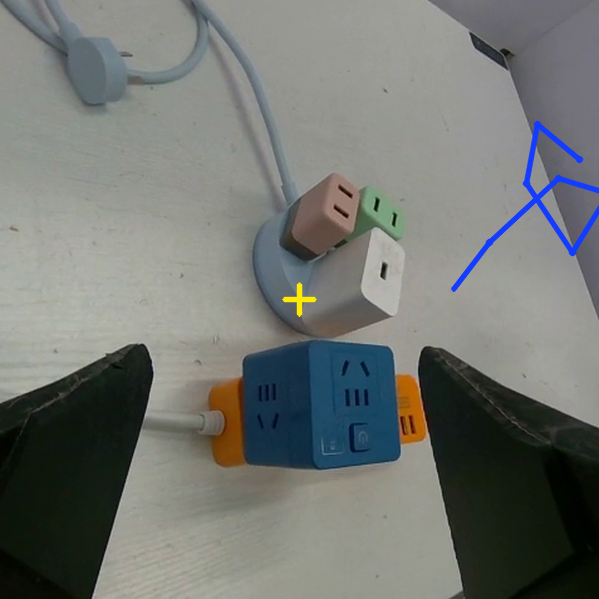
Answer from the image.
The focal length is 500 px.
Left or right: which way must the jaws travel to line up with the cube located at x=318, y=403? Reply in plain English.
The answer is right.

